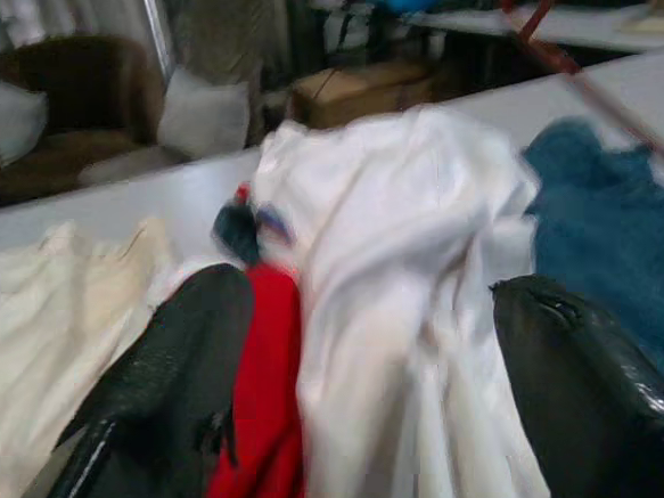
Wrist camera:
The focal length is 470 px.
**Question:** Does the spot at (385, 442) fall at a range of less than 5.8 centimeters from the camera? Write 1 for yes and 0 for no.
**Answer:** 0

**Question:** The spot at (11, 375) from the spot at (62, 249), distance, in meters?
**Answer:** 0.12 meters.

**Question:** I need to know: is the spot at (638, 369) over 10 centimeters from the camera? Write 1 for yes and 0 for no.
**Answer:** 0

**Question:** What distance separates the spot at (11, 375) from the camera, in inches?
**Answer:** 10 inches.

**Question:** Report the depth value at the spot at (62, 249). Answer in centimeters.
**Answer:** 35 centimeters.

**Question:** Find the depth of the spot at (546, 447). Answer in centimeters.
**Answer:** 8 centimeters.

